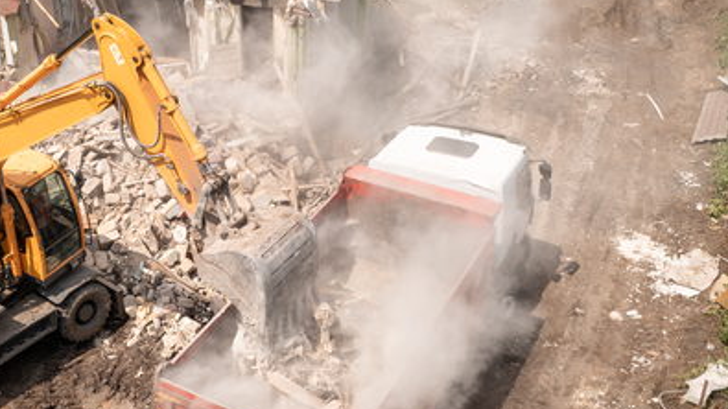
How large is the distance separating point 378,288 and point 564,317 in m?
3.10

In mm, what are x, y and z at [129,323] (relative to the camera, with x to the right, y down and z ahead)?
(-3323, 1694, 11310)

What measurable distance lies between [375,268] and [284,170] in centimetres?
356

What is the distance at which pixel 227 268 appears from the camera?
7918mm

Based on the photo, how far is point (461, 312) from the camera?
9.47 meters

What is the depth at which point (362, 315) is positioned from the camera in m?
9.76

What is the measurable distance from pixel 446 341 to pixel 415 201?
6.43 ft

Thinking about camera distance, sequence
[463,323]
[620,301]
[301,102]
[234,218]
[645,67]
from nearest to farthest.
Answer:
[234,218], [463,323], [620,301], [301,102], [645,67]

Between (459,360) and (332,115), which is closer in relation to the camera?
(459,360)

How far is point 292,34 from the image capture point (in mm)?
15365

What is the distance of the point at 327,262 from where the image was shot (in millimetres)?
10409

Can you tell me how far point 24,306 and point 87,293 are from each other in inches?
32.5

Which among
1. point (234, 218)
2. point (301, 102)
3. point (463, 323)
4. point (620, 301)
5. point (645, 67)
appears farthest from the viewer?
point (645, 67)

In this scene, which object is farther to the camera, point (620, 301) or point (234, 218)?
point (620, 301)

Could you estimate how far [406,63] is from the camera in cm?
1877

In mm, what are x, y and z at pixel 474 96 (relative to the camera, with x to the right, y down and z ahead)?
(2302, -2282, 17820)

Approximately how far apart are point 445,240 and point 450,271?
0.40 metres

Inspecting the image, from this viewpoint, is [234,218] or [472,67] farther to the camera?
[472,67]

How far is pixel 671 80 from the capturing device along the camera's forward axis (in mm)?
18631

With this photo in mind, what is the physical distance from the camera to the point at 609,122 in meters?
17.1

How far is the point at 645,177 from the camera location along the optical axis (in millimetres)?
15391

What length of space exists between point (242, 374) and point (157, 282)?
3.87m

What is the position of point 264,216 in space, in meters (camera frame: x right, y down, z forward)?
(-1.04, 0.13, 8.46)
